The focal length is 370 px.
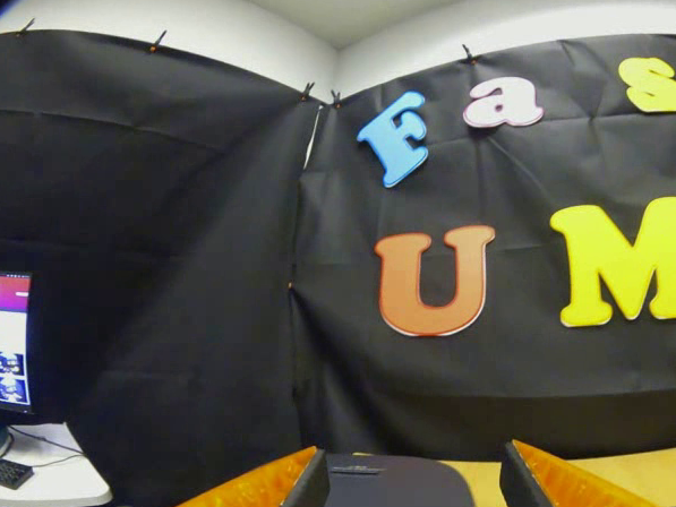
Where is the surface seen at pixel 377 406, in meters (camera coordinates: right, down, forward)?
(0.087, 0.433, 0.820)

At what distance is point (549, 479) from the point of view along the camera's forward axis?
83 mm

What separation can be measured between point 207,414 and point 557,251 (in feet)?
3.271

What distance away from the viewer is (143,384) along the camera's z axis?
787 mm

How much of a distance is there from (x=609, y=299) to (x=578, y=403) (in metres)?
0.258

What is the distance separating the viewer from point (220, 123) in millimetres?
1032

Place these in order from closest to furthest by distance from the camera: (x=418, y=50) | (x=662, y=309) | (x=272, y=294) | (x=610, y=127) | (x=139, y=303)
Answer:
(x=662, y=309)
(x=610, y=127)
(x=139, y=303)
(x=272, y=294)
(x=418, y=50)

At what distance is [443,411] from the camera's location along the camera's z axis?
0.719 metres

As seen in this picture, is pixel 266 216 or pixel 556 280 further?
pixel 266 216

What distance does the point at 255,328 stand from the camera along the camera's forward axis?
3.312 ft

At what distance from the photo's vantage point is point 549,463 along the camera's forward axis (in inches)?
3.66

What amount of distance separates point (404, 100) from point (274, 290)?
2.665ft

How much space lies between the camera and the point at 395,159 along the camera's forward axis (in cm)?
106.5

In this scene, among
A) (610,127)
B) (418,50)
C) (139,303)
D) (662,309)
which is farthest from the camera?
(418,50)

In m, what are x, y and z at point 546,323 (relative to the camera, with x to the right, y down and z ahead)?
(0.431, 0.158, 0.643)

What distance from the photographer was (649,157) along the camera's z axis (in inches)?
21.69

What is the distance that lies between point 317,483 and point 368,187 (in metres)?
1.050

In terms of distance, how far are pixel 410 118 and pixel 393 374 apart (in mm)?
865

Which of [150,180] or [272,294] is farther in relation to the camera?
[272,294]

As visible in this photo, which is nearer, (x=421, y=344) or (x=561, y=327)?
(x=561, y=327)

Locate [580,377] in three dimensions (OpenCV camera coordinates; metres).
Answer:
(0.480, 0.276, 0.559)

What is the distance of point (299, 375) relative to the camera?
1020mm

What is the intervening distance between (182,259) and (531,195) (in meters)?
0.904
